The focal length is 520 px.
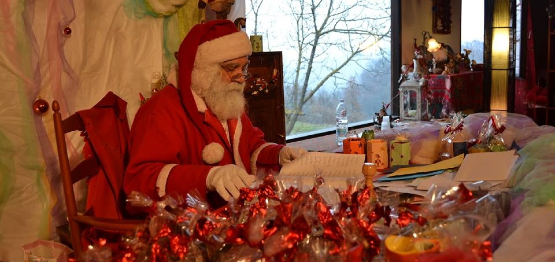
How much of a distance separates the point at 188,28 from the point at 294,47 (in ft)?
6.79

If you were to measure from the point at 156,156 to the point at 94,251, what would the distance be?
1.04 meters

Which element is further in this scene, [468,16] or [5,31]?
[468,16]

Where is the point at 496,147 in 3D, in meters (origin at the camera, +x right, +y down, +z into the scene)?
(0.83, 0.06, 1.94)

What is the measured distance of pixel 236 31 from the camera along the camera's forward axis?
2.30 metres

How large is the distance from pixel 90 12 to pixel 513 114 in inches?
88.7

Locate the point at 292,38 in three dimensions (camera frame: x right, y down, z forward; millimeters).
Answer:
(155, -940, 5246)

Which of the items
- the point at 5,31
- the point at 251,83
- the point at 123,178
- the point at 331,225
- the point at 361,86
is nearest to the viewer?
the point at 331,225

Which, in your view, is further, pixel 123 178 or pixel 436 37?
pixel 436 37

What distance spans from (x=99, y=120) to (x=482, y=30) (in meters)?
6.42

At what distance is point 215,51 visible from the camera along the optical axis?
2.20 metres

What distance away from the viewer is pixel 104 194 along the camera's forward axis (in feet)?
6.35

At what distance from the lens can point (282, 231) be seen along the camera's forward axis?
2.92 feet

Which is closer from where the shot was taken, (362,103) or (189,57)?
(189,57)

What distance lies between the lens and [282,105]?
3.74 m

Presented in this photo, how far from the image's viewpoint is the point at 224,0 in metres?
3.33

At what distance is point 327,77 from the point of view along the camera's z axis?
5742 millimetres

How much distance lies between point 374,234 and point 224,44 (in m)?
1.47

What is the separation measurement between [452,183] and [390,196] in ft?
1.49

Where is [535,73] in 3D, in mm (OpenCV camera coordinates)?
(3255, -722, 6500)

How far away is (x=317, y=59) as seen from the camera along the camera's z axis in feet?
18.3

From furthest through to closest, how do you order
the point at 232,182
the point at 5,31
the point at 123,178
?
the point at 5,31, the point at 123,178, the point at 232,182

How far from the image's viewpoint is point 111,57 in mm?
2992
